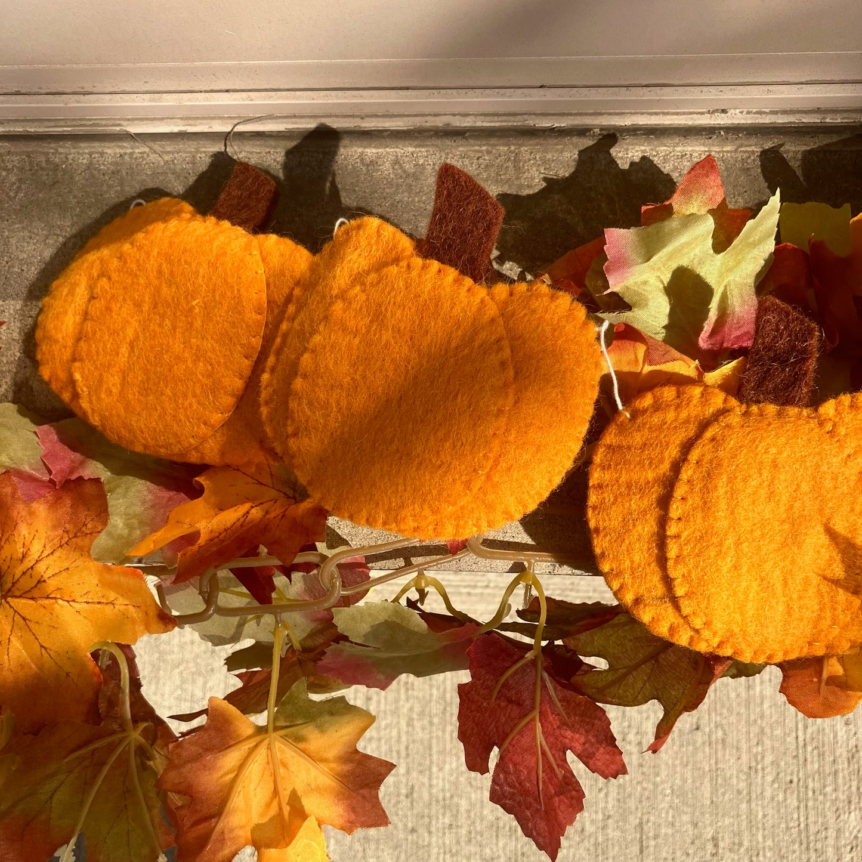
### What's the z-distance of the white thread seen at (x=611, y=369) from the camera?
16.1 in

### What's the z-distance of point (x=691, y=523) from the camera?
15.8 in

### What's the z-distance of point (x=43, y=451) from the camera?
18.2 in

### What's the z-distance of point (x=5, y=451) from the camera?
18.4 in

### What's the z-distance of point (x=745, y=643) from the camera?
16.0 in

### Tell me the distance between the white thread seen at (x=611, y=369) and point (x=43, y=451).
9.3 in

